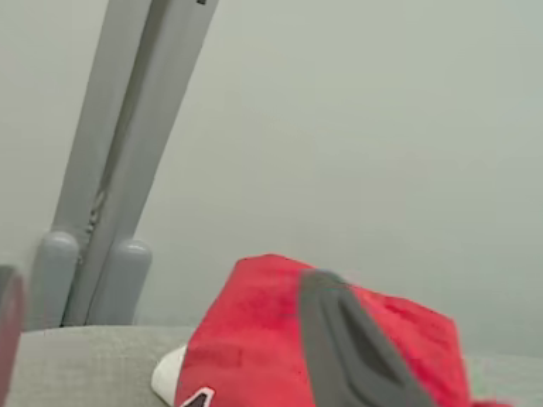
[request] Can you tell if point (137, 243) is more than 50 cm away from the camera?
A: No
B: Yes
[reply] B
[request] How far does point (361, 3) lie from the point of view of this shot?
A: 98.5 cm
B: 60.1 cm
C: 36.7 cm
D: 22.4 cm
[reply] B
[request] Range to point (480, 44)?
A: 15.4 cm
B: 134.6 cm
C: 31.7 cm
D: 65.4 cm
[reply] D
